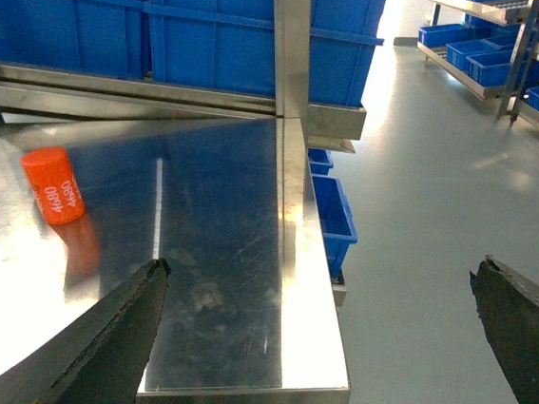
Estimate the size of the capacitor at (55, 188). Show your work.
Physical size ~ 9.4 cm
Edge pixels: (40, 148), (68, 223)
Size in pixels = sqrt((68 - 40)**2 + (223 - 148)**2) = 80 px
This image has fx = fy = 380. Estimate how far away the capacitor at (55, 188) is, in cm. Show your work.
Distance from the camera = focal length * physical size / size in pixels = 380 * 9.4 / 80 = 44.6 cm
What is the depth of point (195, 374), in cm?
29.7
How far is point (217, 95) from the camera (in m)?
0.788
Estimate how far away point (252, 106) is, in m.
0.798
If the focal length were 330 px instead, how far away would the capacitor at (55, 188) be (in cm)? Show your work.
Distance from the camera = focal length * physical size / size in pixels = 330 * 9.4 / 80 = 38.8 cm
